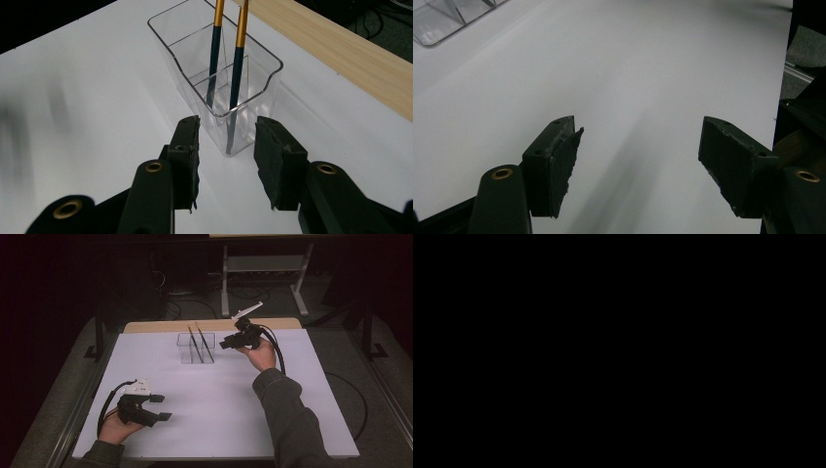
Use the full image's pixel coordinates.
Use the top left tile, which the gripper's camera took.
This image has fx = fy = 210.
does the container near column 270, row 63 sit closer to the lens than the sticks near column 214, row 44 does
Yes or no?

yes

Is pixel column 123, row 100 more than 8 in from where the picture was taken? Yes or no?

yes

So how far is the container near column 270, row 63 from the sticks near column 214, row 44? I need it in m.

about 0.062 m

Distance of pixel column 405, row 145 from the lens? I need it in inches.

about 8.2 in

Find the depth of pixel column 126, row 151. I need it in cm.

about 25.2 cm

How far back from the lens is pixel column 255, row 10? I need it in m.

about 0.396 m

